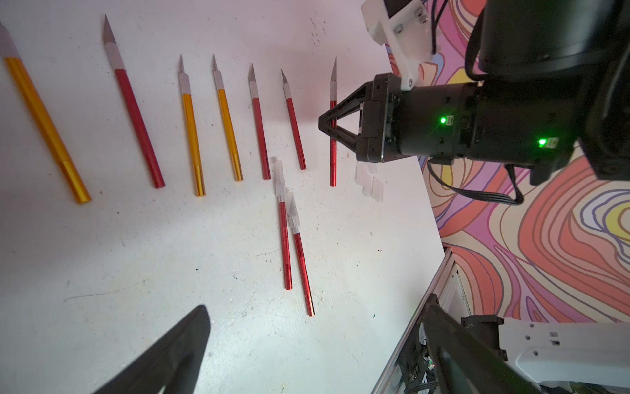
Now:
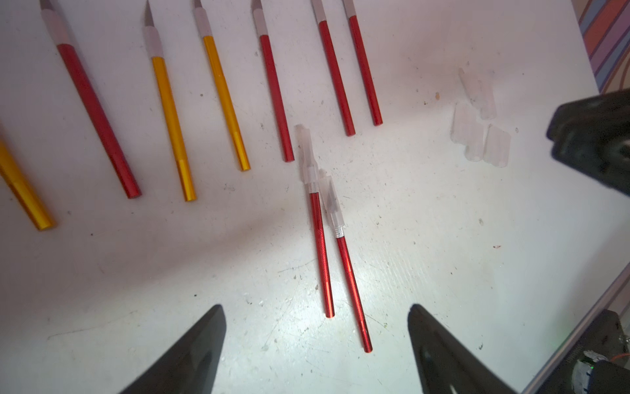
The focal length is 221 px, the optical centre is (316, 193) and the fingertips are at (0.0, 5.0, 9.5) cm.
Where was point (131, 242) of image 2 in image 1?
[150, 222]
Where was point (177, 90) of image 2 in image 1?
[197, 118]
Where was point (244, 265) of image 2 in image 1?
[233, 249]
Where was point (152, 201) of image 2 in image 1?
[170, 193]
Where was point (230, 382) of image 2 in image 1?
[217, 341]
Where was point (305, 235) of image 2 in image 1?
[274, 231]
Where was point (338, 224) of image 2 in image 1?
[296, 224]
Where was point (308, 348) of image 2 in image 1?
[273, 315]
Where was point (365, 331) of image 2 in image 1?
[310, 300]
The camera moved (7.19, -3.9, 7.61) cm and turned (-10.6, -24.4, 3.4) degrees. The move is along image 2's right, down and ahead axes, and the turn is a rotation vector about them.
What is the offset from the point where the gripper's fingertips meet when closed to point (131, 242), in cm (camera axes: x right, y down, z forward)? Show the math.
Same point in image 1: (150, 222)
Lens distortion: small
Without the rotation = (150, 222) rotated by (10.6, 24.4, -3.4) degrees = (268, 184)
Shift in x = 268 − 131 = 137 px
Pixels from centre = 268 − 316 = -48 px
Depth = (focal length × move right − pixels from centre × move ahead) ÷ shift = (221 × 7.19 − (-48) × 7.61) ÷ 137 = (1588.99 − (-365.28)) ÷ 137 = 1954.27 ÷ 137 = 14.3 cm
Right of the camera ≈ -12.0 cm
Down from the camera ≈ 2.9 cm
Offset = (right, down, depth) − fingertips = (-12.0, 2.9, 14.3) − (0.0, 5.0, 9.5) = (-12.0, -2.1, 4.8) cm
Between the fingers? no
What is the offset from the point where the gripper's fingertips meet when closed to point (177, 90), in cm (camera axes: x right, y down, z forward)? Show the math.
Same point in image 1: (197, 118)
Lens distortion: small
Without the rotation = (197, 118) rotated by (10.6, 24.4, -3.4) degrees = (292, 86)
Shift in x = 292 − 177 = 115 px
Pixels from centre = 292 − 316 = -24 px
Depth = (focal length × move right − pixels from centre × move ahead) ÷ shift = (221 × 7.19 − (-24) × 7.61) ÷ 115 = (1588.99 − (-182.64)) ÷ 115 = 1771.63 ÷ 115 = 15.4 cm
Right of the camera ≈ -9.7 cm
Down from the camera ≈ -6.8 cm
Offset = (right, down, depth) − fingertips = (-9.7, -6.8, 15.4) − (0.0, 5.0, 9.5) = (-9.7, -11.8, 5.9) cm
Between the fingers? no
